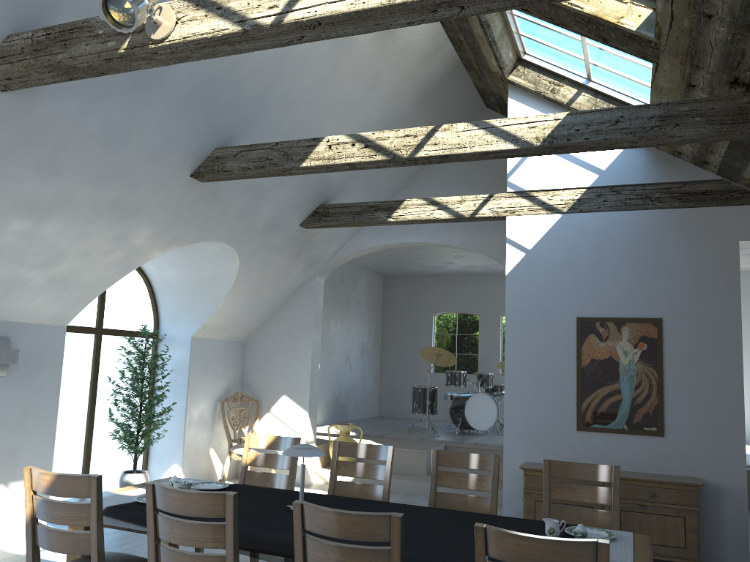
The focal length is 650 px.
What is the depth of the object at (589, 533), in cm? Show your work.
Opposite edges: (564, 530), (615, 534)
True size ≈ 26.1 cm
Size in the image = √((615 − 564)² + (534 − 530)²) = 51 px
Depth = focal length × true size / size in the image = 650 × 26.1 / 51 = 332.6 cm
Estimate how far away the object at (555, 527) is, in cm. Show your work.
Opposite edges: (543, 521), (565, 521)
True size ≈ 10.9 cm
Size in the image = 565 − 543 = 22 px
Depth = focal length × true size / size in the image = 650 × 10.9 / 22 = 322.0 cm
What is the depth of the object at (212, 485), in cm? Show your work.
Opposite edges: (191, 485), (229, 485)
True size ≈ 24.0 cm
Size in the image = 229 − 191 = 38 px
Depth = focal length × true size / size in the image = 650 × 24.0 / 38 = 410.5 cm
